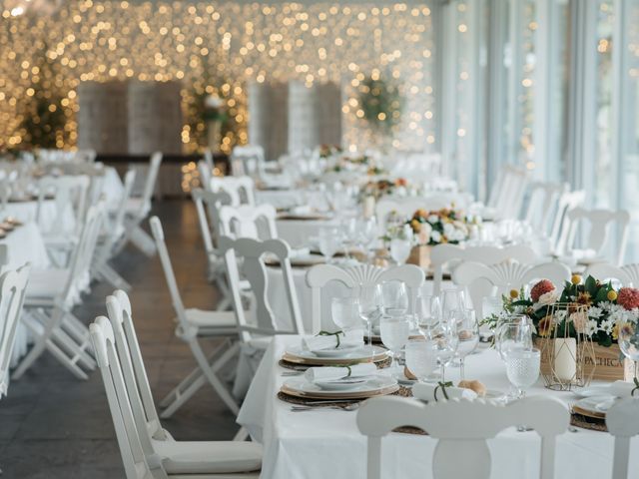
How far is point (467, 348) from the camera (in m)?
2.91
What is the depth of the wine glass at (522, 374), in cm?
264.5
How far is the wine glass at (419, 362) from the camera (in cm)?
273.4
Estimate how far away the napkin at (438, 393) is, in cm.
264.6
